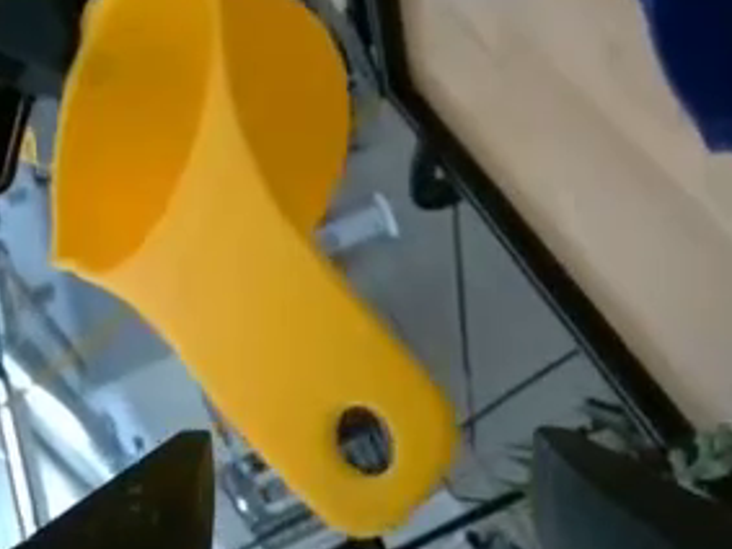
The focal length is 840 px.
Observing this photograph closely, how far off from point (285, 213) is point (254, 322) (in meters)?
0.017

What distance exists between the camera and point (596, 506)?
89 mm

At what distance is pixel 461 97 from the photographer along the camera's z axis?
0.622 meters

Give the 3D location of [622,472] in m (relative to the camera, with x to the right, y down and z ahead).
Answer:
(0.026, 0.021, 0.088)

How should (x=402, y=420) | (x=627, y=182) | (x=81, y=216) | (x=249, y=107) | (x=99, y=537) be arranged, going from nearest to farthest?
(x=99, y=537) → (x=402, y=420) → (x=249, y=107) → (x=81, y=216) → (x=627, y=182)

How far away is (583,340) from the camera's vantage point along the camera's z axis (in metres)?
0.551

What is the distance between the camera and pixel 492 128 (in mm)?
595

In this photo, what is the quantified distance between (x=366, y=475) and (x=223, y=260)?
0.140 feet

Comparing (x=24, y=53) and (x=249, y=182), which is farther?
(x=24, y=53)

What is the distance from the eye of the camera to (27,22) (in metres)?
0.213

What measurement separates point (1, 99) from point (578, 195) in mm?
345

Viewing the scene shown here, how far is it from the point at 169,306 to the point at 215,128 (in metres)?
0.032

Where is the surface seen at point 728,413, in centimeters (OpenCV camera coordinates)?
(19.1, 7.4, 45.3)

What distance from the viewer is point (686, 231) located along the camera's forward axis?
418mm

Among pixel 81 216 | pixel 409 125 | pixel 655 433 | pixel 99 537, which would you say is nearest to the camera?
pixel 99 537

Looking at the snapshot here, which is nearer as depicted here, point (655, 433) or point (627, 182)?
point (627, 182)

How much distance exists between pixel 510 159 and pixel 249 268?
1.565 feet

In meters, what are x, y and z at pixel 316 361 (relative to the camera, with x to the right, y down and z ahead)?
(-0.007, 0.013, 0.121)

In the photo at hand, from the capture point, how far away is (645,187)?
1.433ft

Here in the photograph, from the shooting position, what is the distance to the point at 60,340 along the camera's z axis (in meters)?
4.911

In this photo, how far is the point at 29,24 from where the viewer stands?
212 mm

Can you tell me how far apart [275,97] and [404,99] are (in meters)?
0.581

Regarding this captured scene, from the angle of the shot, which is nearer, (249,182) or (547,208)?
(249,182)
